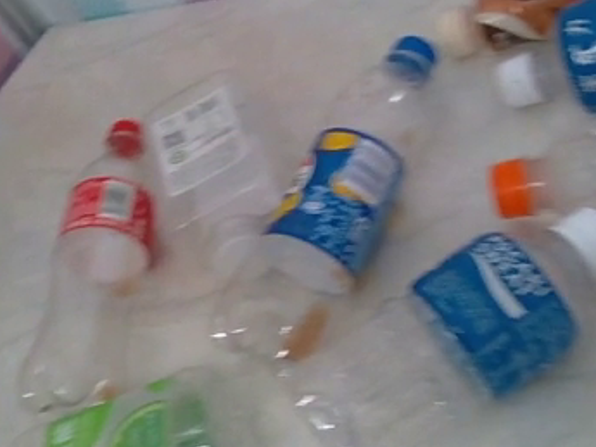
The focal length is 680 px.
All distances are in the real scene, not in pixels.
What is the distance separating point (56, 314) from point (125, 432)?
11.1 cm

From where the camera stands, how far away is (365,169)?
375 mm

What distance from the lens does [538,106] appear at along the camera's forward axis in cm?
41.7

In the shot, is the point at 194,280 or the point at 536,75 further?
the point at 194,280

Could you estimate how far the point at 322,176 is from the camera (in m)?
0.372

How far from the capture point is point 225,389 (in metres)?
0.389

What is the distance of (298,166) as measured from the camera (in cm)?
47.6

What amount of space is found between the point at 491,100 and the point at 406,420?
0.707ft

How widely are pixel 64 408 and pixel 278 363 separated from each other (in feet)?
0.400

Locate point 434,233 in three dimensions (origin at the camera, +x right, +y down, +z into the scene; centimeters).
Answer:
(7.8, 0.6, 39.4)

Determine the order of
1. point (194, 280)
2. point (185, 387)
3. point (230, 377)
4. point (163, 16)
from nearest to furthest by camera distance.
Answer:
point (185, 387) < point (230, 377) < point (194, 280) < point (163, 16)

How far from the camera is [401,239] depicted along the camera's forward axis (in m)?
0.401

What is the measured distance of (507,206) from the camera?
35.0 cm

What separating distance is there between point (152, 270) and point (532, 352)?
276mm

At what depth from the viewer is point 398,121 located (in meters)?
0.410

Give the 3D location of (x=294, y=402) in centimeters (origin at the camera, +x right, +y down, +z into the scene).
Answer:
(-0.2, 9.6, 36.4)

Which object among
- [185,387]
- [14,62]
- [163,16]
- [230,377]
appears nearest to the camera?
[185,387]

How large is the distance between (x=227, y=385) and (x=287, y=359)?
40 mm

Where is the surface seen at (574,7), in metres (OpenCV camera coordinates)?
(0.151, -0.118, 0.374)

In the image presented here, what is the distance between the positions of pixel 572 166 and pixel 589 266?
53 millimetres

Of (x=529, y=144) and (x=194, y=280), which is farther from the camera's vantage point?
(x=194, y=280)

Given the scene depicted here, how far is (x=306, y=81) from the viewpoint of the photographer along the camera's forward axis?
20.96 inches
